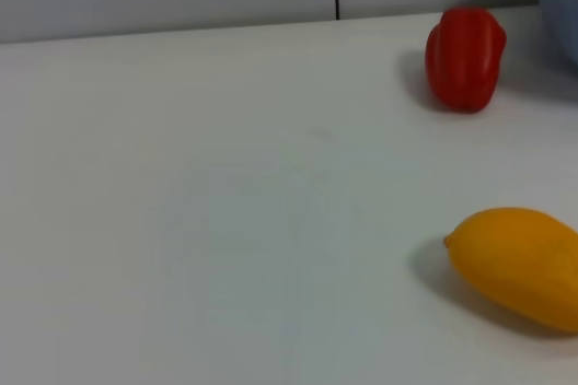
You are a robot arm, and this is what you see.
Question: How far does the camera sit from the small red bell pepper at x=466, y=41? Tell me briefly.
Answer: Estimated at 53.6 centimetres.

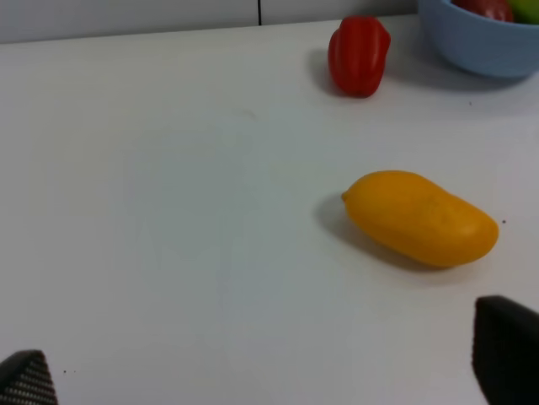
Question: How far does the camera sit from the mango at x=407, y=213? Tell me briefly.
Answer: Estimated at 37.4 centimetres.

